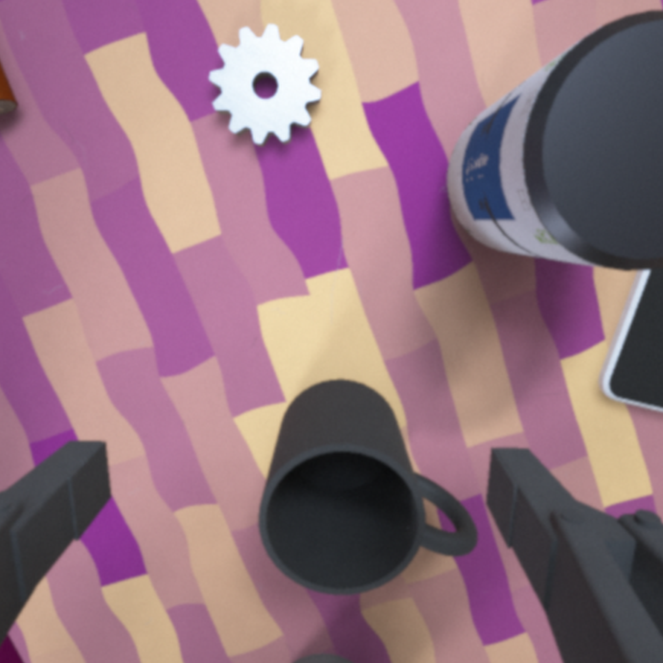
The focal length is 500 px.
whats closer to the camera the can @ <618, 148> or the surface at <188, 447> The can @ <618, 148>
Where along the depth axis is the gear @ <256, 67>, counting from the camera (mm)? 231 mm
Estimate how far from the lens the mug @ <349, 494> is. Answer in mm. 278 mm
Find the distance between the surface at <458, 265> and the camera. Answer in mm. 261 mm
